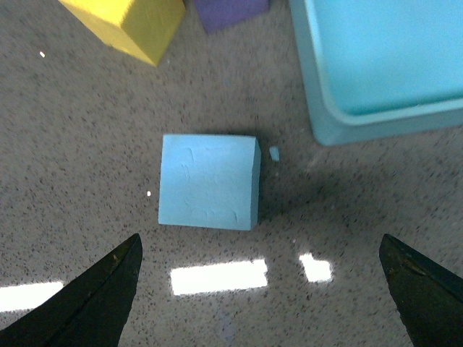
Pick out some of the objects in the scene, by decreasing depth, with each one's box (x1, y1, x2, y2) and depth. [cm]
- yellow block: [59, 0, 185, 66], 22.1 cm
- light blue cube: [158, 134, 261, 231], 18.2 cm

